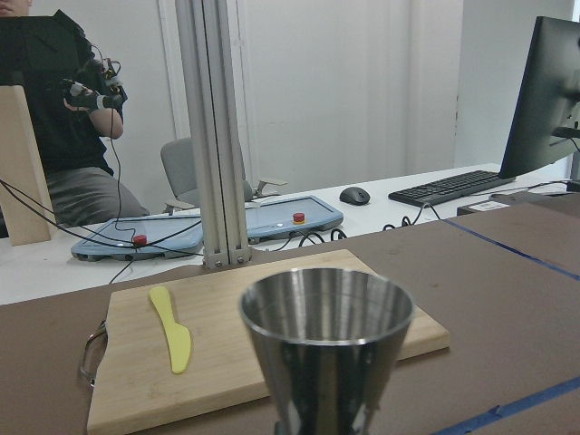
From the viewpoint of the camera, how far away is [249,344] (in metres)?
0.413

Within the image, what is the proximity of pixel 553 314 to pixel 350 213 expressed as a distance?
0.732 m

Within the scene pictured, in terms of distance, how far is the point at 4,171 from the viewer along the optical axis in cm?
104.4

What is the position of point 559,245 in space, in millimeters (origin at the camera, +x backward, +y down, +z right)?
(-639, 39, 409)

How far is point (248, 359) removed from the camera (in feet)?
1.285

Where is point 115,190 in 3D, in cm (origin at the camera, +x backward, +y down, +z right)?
(-134.1, -9.3, -55.7)

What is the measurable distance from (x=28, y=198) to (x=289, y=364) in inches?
46.71

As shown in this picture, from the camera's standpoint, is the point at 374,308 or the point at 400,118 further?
the point at 400,118

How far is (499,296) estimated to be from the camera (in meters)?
0.506

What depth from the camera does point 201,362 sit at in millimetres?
391

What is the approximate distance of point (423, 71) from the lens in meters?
2.372

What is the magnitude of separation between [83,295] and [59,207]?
93.1cm

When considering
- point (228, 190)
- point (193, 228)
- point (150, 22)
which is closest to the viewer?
point (228, 190)

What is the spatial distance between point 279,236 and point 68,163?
87.2 cm

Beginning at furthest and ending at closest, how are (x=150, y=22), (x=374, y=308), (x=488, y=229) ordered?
(x=150, y=22), (x=488, y=229), (x=374, y=308)

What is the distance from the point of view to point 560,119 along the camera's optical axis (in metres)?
0.964

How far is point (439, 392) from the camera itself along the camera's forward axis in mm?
362

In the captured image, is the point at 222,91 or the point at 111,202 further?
the point at 111,202

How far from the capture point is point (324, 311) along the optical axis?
0.473ft

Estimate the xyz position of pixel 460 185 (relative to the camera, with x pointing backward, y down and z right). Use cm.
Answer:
(-132.0, -10.8, 53.3)

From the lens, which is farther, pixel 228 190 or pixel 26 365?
pixel 228 190

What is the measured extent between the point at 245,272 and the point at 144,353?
19.0cm

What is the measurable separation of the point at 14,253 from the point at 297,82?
1.943 meters
